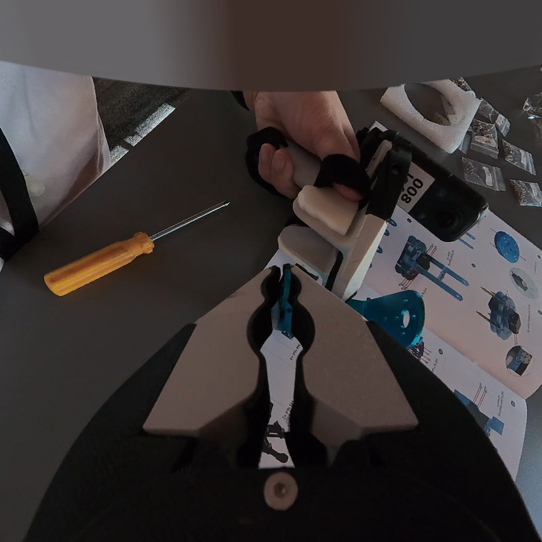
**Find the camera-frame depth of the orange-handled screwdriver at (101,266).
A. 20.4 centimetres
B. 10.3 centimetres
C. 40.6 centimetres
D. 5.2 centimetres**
A.

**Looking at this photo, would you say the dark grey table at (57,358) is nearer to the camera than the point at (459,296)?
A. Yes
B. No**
A.

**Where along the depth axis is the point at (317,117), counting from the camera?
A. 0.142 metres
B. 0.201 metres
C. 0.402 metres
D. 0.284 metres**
B.

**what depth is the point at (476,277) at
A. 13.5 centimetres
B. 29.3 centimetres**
B.

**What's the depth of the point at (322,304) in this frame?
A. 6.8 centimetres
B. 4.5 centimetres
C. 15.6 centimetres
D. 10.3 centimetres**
D.

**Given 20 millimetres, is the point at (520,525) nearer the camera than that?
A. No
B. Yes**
A.

